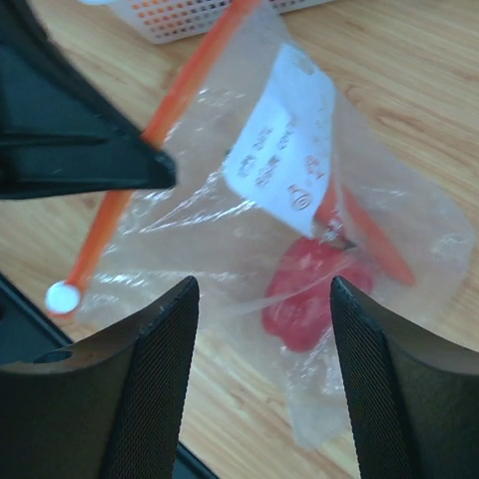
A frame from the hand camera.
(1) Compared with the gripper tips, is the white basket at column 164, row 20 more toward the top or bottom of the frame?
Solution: top
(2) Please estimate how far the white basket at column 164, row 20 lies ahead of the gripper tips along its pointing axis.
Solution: around 36 centimetres
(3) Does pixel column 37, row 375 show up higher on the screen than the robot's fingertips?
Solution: no
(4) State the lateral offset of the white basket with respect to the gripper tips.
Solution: 11 centimetres left
